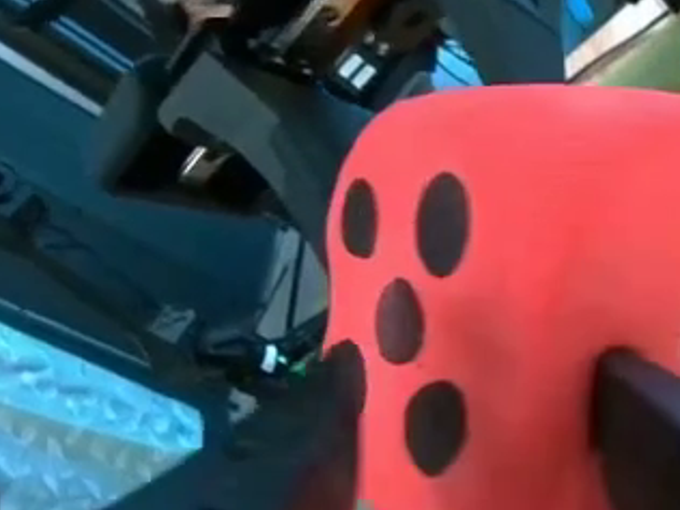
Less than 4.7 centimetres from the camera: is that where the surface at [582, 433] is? No.
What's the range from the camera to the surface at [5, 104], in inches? I'd estimate 107.5 inches.
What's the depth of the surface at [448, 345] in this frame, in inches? Maybe 4.0 inches.
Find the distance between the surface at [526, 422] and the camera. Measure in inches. It's roughly 3.7 inches from the lens.
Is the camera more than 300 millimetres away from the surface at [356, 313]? No.
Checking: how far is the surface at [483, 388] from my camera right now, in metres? Approximately 0.098 metres.
